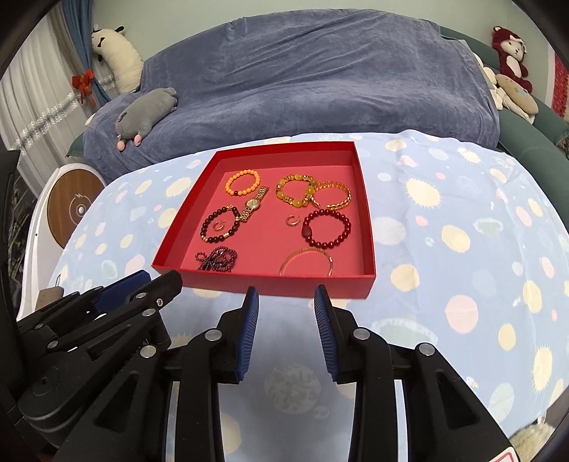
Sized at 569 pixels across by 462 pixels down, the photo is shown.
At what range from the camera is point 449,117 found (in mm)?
658

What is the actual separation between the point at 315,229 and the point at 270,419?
22.4 centimetres

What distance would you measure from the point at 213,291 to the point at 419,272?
24.2cm

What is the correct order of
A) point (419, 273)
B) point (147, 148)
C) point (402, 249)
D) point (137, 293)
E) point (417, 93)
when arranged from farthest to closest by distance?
point (147, 148) → point (417, 93) → point (402, 249) → point (419, 273) → point (137, 293)

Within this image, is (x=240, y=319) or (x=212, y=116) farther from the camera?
(x=212, y=116)

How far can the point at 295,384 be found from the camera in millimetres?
171

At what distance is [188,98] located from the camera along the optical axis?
1.07 m

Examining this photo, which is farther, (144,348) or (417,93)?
(417,93)

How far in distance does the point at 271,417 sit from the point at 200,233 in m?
0.25

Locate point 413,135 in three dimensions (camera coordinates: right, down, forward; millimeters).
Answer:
(283, -232, 390)

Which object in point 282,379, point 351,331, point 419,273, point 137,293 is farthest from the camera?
point 419,273

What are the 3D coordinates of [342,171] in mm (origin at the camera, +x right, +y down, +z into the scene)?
(93, -112, 343)

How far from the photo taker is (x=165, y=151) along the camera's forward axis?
0.87m

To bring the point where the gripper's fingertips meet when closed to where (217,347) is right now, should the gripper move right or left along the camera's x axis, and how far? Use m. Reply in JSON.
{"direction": "left", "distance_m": 0.026}

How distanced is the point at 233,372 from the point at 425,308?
0.687ft

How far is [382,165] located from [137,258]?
0.45 metres

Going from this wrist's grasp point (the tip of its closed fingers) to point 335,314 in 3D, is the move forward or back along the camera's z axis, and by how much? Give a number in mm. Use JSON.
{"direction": "back", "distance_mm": 36}

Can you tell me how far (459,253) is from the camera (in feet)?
0.71

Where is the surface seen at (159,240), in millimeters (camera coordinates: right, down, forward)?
(-206, 1, 319)

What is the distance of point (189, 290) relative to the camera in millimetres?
252

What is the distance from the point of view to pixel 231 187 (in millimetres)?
366

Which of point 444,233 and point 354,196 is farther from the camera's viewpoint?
point 354,196

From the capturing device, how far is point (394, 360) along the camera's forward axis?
6.6 centimetres

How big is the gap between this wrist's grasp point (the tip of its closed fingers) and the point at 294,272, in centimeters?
11.8

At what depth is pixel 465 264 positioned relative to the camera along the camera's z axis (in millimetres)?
206

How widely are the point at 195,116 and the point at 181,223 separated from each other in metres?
0.87

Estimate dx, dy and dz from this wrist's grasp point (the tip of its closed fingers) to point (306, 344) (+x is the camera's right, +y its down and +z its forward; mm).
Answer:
(18, 65, 66)
